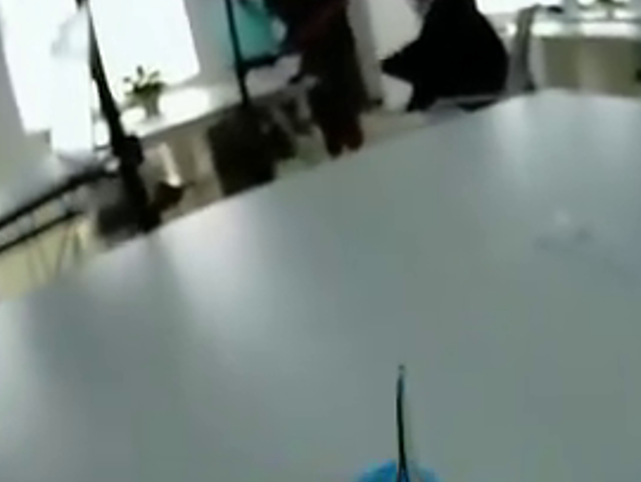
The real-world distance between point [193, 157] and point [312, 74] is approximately 98 cm.
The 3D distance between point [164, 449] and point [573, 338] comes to 28 cm.
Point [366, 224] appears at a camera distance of 55 cm.
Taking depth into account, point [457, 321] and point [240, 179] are 244 cm apart.
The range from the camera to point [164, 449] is 30 cm.
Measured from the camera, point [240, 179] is 270 cm away.
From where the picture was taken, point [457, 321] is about 35 cm away.
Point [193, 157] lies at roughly 294 cm from the camera.
